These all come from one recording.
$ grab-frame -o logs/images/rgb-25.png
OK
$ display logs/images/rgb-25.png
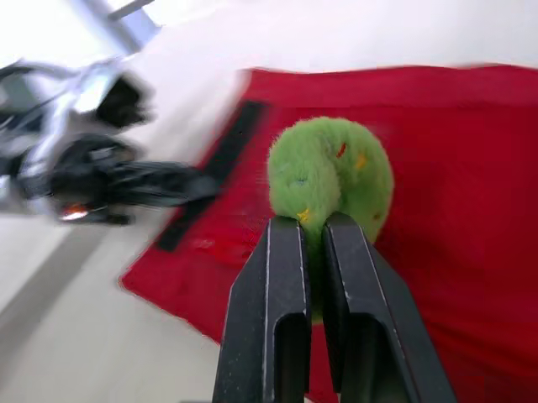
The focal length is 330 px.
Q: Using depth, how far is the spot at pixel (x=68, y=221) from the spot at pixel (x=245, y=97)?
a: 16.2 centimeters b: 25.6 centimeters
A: a
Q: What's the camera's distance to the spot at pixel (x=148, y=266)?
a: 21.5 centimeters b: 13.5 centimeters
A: a
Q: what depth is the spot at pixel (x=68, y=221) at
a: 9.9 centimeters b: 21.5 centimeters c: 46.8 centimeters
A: b
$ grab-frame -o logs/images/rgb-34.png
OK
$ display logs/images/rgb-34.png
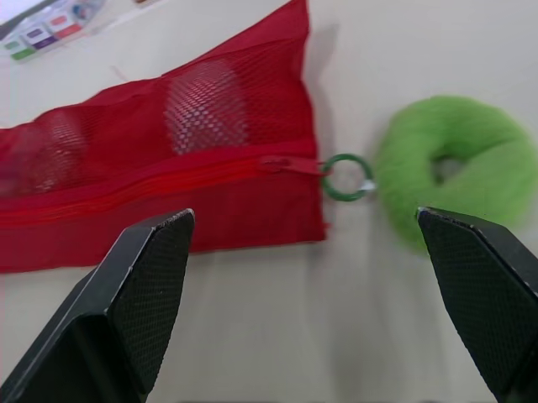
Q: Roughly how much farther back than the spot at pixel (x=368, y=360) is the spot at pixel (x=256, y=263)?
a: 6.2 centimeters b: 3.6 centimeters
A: b
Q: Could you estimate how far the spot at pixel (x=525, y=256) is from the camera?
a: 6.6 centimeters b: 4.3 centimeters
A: a
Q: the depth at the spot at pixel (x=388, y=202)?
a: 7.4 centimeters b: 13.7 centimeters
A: b
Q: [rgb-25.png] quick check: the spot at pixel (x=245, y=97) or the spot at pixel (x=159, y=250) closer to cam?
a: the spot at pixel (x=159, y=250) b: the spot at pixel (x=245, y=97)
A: a
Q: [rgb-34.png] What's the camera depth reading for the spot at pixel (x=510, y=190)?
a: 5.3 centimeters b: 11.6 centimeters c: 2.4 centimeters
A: b
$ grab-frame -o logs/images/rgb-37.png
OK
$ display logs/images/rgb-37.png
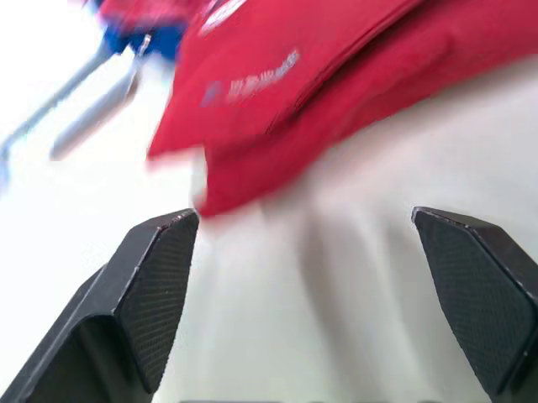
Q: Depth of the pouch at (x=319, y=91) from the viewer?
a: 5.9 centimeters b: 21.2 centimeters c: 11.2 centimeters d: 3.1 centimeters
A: c
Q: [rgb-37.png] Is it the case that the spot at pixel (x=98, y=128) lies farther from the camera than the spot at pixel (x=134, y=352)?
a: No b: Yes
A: b
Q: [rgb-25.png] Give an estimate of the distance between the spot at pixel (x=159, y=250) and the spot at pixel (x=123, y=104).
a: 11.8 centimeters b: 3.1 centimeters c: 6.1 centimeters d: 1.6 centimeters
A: a
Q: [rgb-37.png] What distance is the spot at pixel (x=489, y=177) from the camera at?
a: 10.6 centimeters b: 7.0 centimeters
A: a
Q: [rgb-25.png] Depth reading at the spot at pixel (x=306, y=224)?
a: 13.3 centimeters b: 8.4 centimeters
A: b
